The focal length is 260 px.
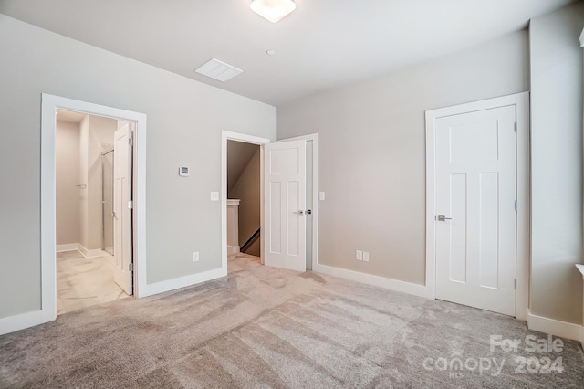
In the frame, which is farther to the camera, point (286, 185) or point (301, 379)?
point (286, 185)

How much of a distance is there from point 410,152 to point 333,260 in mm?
1822

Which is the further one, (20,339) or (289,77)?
(289,77)

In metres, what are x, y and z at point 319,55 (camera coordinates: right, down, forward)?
(0.30, -1.49, 2.81)

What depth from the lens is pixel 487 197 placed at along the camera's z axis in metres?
2.63

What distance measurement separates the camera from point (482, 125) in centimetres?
266

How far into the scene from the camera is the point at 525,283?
8.02 ft

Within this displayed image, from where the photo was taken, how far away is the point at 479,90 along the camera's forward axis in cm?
268

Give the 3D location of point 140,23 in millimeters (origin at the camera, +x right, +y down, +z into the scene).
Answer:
(-1325, -1492, 2283)

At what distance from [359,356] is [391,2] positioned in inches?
105

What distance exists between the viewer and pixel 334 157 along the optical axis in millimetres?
3814

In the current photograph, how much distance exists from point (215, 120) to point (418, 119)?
8.69 feet

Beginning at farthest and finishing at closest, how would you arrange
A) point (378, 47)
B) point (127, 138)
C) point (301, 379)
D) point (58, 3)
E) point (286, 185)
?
point (286, 185)
point (127, 138)
point (378, 47)
point (58, 3)
point (301, 379)

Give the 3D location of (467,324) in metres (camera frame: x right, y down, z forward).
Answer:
(1.59, 1.18, 2.37)

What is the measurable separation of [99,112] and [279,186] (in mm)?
2485

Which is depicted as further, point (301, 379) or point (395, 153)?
point (395, 153)

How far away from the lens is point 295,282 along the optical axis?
3.50 meters

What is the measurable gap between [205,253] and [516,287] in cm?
351

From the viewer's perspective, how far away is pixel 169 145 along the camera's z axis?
10.6 feet

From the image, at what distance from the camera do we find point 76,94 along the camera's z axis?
2.56m

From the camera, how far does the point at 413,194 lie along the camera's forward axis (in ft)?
10.2

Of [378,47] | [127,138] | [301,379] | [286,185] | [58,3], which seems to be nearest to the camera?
[301,379]

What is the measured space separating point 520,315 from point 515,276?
36 centimetres
